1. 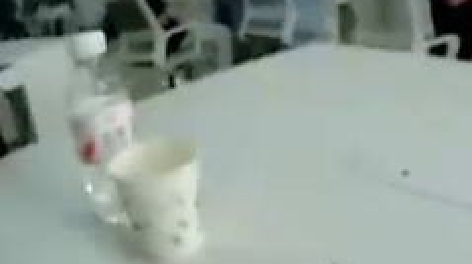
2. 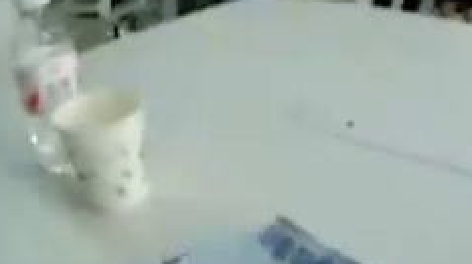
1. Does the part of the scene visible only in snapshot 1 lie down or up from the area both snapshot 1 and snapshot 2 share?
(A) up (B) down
A
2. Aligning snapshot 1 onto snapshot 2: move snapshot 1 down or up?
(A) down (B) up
B
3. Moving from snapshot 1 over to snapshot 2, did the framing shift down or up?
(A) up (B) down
B
